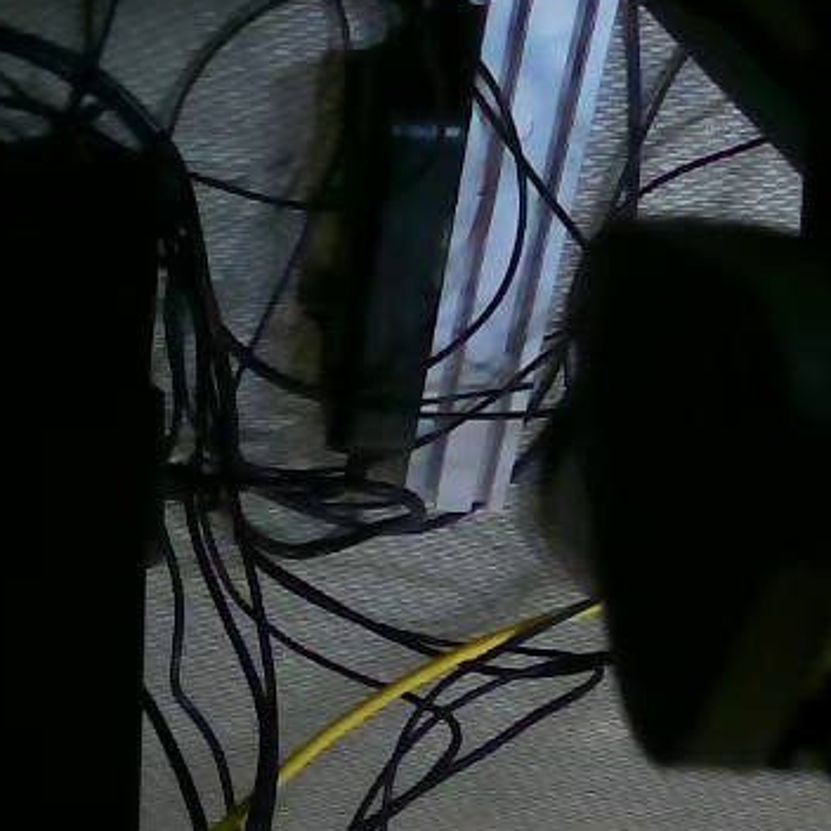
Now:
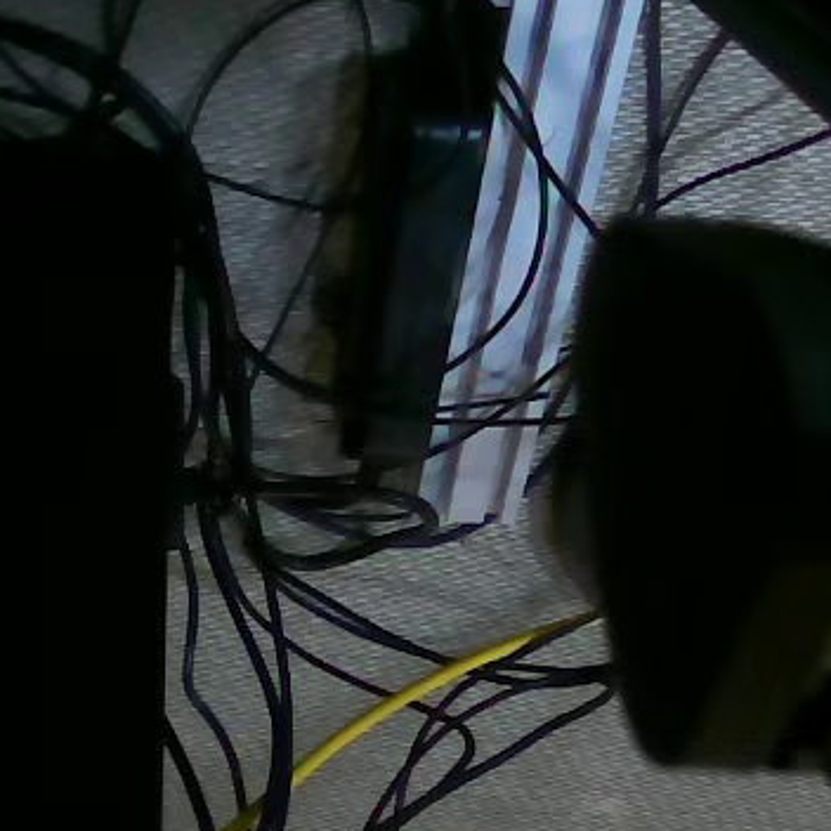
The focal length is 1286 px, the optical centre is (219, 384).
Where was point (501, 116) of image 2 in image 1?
[479, 113]
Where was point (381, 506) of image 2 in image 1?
[368, 496]
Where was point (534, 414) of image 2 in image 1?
[518, 406]
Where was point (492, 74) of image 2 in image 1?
[469, 71]
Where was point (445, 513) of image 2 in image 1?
[431, 502]
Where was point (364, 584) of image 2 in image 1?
[355, 570]
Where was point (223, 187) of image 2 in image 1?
[204, 185]
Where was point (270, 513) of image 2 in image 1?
[259, 504]
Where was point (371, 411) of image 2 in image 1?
[357, 406]
